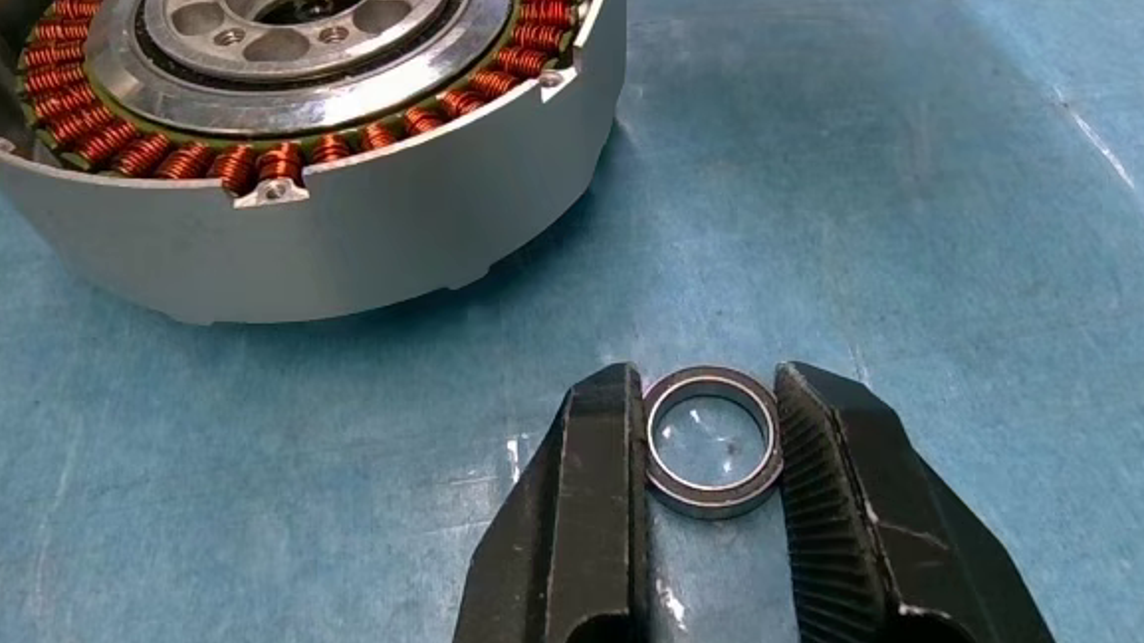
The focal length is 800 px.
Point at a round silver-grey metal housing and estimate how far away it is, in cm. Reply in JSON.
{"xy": [708, 503], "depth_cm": 9.6}
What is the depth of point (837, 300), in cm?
12.0
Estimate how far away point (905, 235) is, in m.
0.128
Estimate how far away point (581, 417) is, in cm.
8.4
